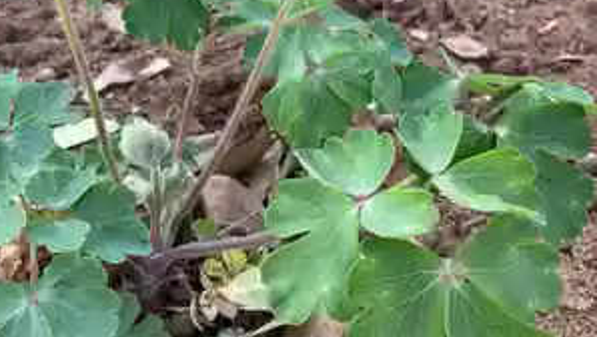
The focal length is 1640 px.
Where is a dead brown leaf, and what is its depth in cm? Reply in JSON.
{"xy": [313, 335], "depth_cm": 71.4}
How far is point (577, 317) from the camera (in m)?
0.733
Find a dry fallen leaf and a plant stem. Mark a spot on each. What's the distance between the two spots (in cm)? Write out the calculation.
Dry fallen leaf: pixel (127, 73), depth ≈ 90.0 cm
Plant stem: pixel (239, 107), depth ≈ 68.6 cm
Offset in the image plane ≈ 6.0 cm
Depth offset = 90.0 − 68.6 = 21.4 cm
Distance = √(offset in the image plane² + depth offset²) = √(6.0² + 21.4²) = 22.2 cm
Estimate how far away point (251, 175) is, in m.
0.803
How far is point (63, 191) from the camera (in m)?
0.631
